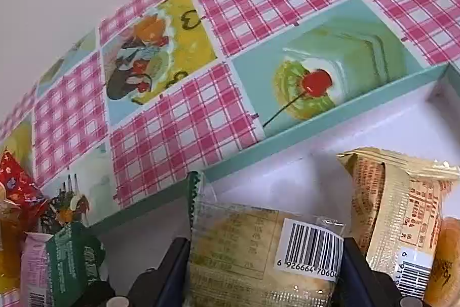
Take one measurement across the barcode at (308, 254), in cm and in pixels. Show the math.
Real size: about 1.7 cm
Edge pixels: (304, 274), (316, 225)
Size in pixels = sqrt((316 - 304)^2 + (274 - 225)^2) = 50 px
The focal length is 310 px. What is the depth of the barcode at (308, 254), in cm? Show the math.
Depth = focal length * real size / size in pixels = 310 * 1.7 / 50 = 10.5 cm
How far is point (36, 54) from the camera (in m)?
0.320
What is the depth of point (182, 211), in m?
0.198
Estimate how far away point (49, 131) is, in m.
0.295
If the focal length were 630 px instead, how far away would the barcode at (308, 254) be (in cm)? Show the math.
Depth = focal length * real size / size in pixels = 630 * 1.7 / 50 = 21.4 cm
